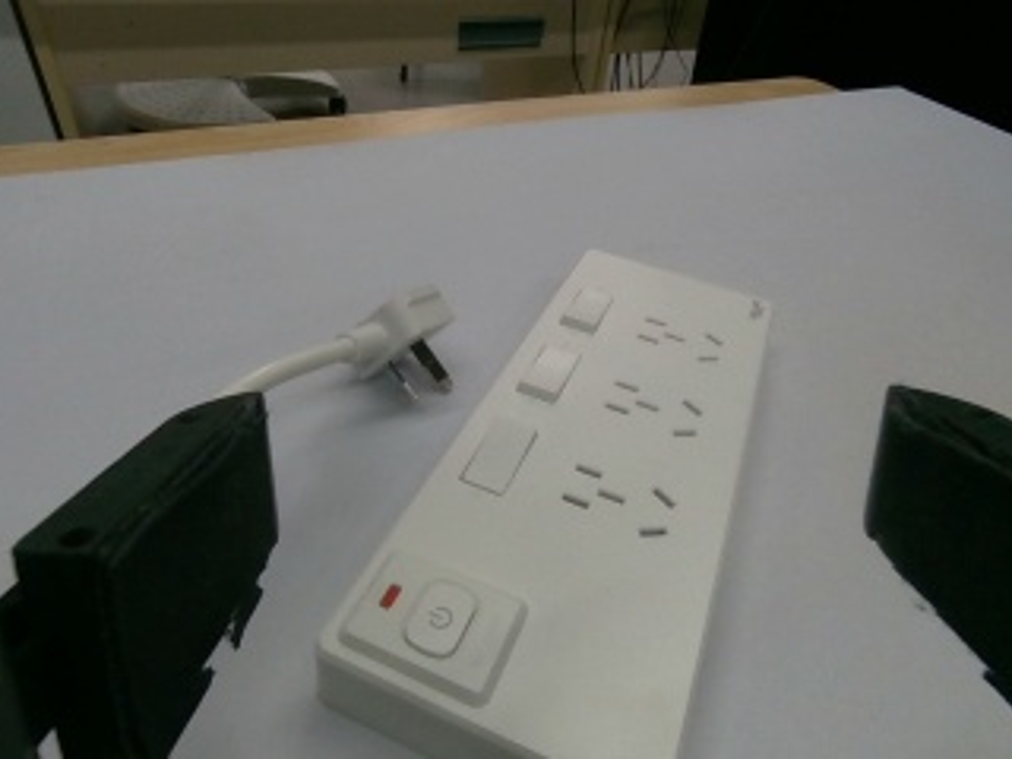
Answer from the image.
Horizontal position check: is the long white plastic power strip right or left of the white moulded plug in the image? right
Imagine the robot picked up the round power button and placed it at the white moulded plug. Would it have moved the object closer to the camera or farther from the camera? farther
On the screen, to get to the white moulded plug, which vertical direction does the round power button need to take? up
